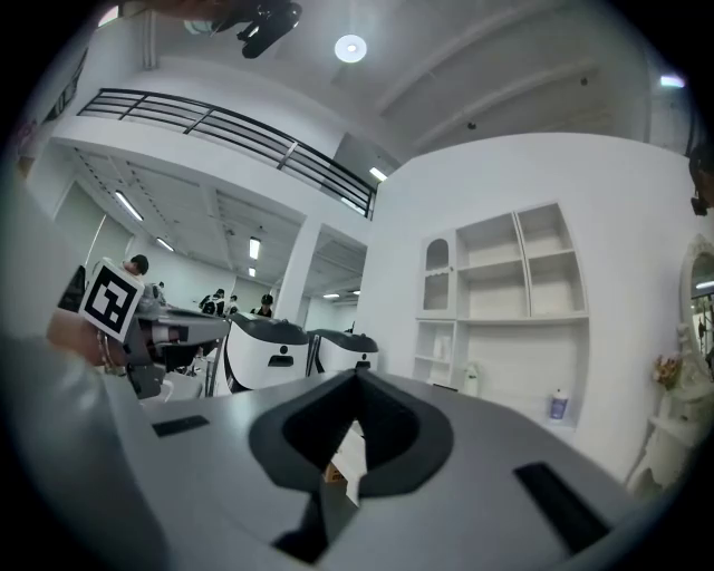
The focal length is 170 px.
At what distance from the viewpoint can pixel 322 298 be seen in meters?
6.750

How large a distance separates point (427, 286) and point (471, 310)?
0.366 meters

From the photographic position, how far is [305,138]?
243.6cm

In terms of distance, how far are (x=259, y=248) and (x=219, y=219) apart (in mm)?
955

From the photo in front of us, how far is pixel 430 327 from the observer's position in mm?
1198

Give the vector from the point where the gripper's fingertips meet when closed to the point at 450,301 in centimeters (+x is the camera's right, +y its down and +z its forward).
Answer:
(56.7, 4.0, 85.9)

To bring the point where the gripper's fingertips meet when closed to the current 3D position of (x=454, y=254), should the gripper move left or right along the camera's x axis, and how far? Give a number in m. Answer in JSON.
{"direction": "right", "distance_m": 0.642}

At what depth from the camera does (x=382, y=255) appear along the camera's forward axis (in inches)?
84.49

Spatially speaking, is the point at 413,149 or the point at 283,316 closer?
the point at 283,316

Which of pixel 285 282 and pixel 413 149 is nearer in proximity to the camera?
pixel 285 282

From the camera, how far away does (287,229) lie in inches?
108.19

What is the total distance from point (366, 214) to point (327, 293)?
4.088 meters

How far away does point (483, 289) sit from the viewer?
1027 mm

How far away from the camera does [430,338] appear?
1190 mm

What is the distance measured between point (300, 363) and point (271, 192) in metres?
1.915

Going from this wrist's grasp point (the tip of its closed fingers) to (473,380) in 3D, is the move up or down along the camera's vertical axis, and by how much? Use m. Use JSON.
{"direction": "down", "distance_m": 0.475}

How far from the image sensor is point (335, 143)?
2.835 m

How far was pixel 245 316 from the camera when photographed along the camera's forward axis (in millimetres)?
976

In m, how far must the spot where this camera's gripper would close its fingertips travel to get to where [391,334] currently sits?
1.604

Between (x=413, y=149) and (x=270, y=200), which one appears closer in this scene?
(x=270, y=200)

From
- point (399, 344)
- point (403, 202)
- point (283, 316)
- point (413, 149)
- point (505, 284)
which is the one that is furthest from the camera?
point (413, 149)

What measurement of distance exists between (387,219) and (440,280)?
5.063ft

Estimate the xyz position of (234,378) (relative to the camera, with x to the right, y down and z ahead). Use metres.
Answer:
(-0.710, 0.523, 0.754)

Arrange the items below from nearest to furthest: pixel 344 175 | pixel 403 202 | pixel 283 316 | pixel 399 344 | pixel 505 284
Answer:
pixel 505 284, pixel 399 344, pixel 283 316, pixel 403 202, pixel 344 175

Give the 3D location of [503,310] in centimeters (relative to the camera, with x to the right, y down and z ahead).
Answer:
(92.6, 15.3, 88.1)

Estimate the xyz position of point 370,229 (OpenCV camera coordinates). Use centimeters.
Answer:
(18.0, -92.6, 260.6)

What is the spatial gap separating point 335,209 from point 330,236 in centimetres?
45.4
